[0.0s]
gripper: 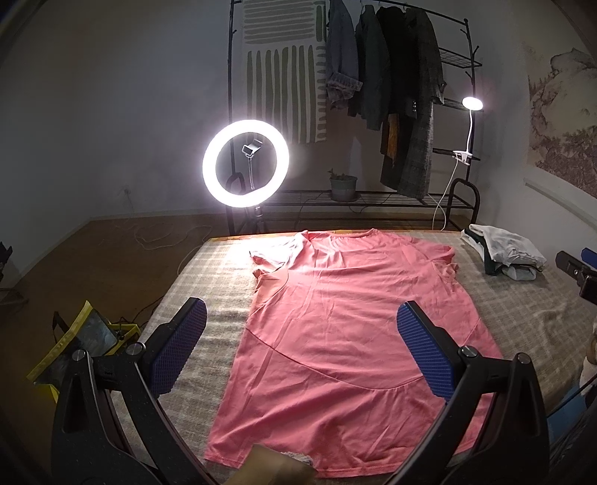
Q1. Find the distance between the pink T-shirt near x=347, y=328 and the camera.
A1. About 35.2 centimetres

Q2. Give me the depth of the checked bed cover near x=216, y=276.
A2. About 51.6 centimetres

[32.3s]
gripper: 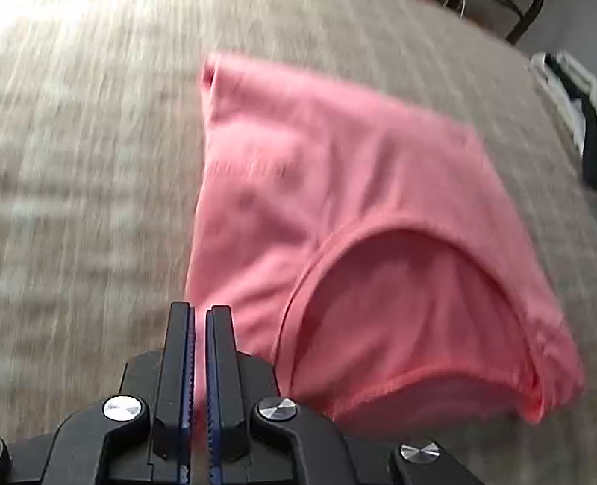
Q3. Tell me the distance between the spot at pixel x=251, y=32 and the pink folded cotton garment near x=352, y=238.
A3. About 17.6 centimetres

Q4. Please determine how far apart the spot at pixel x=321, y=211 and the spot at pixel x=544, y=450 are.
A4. About 21.6 centimetres

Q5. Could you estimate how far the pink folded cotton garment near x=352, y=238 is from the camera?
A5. About 22.5 centimetres

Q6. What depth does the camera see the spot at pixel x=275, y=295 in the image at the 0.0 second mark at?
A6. About 44.9 centimetres

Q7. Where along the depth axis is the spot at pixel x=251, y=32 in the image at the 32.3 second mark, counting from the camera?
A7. About 30.4 centimetres

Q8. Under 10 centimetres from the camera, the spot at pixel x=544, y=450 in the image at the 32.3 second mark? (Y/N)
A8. N

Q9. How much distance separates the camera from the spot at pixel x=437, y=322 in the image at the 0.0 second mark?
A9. About 33.5 centimetres

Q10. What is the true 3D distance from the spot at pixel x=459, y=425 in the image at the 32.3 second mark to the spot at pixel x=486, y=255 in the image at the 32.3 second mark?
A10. About 9.9 centimetres

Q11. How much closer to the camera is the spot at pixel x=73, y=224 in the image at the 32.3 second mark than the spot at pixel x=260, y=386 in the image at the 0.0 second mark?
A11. 9.0 centimetres

